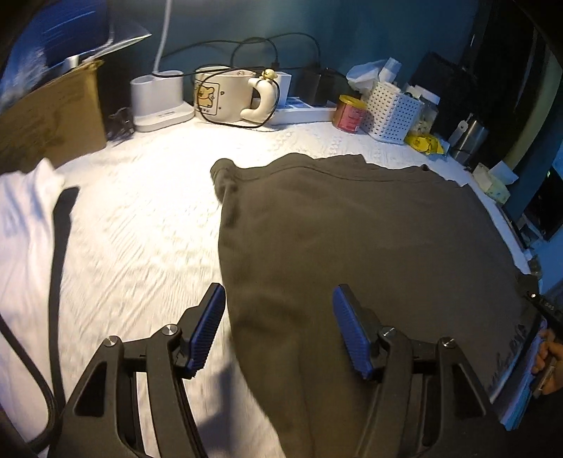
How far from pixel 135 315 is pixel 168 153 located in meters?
0.188

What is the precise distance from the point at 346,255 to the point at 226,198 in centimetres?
11.1

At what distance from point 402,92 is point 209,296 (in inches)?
17.08

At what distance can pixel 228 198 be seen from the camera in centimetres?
18.2

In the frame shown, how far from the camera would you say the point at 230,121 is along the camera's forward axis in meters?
0.297

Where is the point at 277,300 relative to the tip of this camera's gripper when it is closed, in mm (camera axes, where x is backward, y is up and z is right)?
(-5, -8, -1)

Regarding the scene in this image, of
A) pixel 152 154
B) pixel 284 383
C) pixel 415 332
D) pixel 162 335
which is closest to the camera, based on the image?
pixel 162 335

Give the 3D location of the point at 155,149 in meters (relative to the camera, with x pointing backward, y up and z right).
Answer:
(-0.223, 0.104, -0.155)

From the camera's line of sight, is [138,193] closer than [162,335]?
No

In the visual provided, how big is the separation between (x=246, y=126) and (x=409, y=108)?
31.4 centimetres

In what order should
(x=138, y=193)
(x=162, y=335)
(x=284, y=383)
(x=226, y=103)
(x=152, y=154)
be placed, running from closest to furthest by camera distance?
1. (x=162, y=335)
2. (x=284, y=383)
3. (x=138, y=193)
4. (x=152, y=154)
5. (x=226, y=103)

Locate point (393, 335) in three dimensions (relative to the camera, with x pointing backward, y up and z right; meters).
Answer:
(-0.070, -0.040, 0.045)

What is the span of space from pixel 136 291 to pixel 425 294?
23.5 centimetres

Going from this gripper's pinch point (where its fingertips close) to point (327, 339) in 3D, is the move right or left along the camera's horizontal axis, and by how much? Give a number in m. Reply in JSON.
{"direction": "right", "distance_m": 0.030}

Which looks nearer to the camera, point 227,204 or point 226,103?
point 227,204

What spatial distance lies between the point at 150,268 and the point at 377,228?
0.658 feet

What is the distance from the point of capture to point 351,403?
9.8 cm

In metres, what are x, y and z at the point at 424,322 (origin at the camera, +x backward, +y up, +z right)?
(-0.141, -0.074, 0.121)

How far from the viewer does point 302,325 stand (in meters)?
0.127

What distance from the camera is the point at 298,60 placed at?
28.6 centimetres

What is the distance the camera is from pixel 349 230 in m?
0.185

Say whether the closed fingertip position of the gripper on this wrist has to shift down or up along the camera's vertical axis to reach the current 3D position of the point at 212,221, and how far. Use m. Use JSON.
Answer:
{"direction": "up", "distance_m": 0.045}

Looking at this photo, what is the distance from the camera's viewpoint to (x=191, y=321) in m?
0.081

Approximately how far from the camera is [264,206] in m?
0.185

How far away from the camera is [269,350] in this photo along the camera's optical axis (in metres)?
0.115

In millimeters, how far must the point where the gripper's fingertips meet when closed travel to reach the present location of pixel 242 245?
46

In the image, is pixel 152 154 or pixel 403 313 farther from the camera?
pixel 152 154
